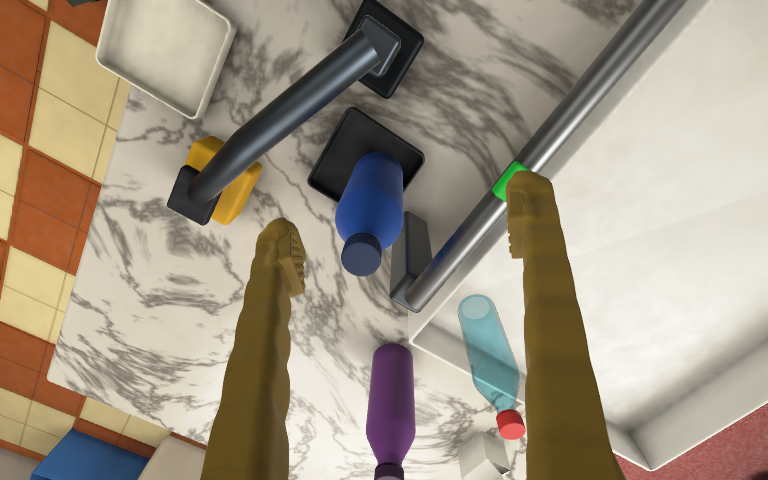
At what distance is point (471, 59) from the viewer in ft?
1.437

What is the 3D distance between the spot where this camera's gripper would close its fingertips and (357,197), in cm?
16.8

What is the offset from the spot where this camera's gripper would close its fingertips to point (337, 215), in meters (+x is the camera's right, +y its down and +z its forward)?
(-0.052, -0.013, 0.173)

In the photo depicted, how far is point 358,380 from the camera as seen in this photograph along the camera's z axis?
681 mm

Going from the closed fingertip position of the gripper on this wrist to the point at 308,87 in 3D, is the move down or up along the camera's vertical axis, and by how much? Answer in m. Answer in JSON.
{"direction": "up", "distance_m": 0.116}

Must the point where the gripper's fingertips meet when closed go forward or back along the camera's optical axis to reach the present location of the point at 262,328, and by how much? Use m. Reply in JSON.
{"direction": "back", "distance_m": 0.070}

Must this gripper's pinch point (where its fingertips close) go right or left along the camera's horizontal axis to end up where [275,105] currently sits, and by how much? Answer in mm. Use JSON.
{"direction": "left", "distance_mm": 99}

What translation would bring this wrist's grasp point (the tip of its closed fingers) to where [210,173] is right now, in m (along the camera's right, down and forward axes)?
(-0.183, -0.057, 0.193)

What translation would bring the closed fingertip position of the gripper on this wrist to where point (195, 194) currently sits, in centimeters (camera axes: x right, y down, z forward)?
(-22.3, -4.2, 24.1)

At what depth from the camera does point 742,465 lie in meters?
1.410

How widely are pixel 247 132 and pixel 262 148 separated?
0.017 metres

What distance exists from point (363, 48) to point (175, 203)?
0.295m

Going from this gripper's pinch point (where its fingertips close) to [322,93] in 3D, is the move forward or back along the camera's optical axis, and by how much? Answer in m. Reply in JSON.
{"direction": "forward", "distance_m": 0.129}

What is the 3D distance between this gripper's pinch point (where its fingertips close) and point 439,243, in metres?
0.383

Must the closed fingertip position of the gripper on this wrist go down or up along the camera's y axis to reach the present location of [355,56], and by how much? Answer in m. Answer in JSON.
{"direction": "up", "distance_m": 0.138}

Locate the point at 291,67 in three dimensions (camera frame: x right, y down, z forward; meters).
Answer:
(-0.115, -0.214, 0.451)

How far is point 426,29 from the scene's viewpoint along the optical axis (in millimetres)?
426

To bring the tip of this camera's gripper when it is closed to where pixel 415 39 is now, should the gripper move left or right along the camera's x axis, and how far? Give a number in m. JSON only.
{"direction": "right", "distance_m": 0.027}

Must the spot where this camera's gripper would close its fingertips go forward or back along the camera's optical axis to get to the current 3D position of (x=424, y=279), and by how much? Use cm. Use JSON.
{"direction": "forward", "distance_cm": 17.3}
